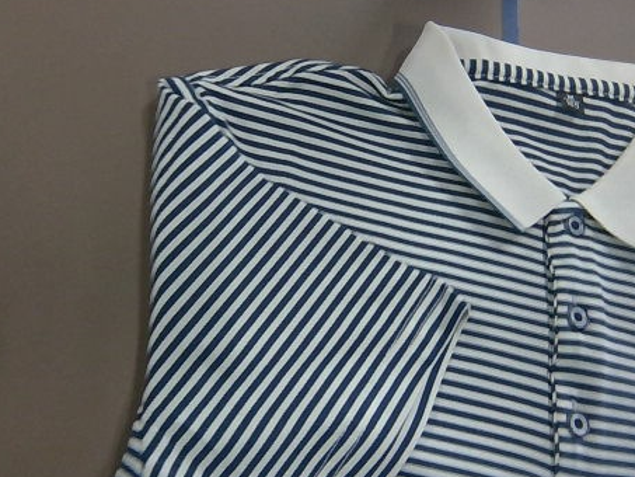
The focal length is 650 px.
The estimated depth of pixel (502, 432) from the camera is 0.29 metres.
Of pixel (213, 465) and pixel (264, 100), the one sitting further away is pixel (264, 100).
The distance of pixel (506, 344) from pixel (213, 465) is about 0.14 metres.
Pixel (171, 129) has a depth from the camera of 0.30 metres.
Going straight from pixel (502, 432) to pixel (379, 460) covers 0.06 metres.
The direct distance between pixel (171, 129) and pixel (264, 100) works out to 0.05 metres.
The z-distance from the camera to pixel (614, 434) is 0.31 metres.
Pixel (506, 344) appears at a camera distance of 0.31 metres.
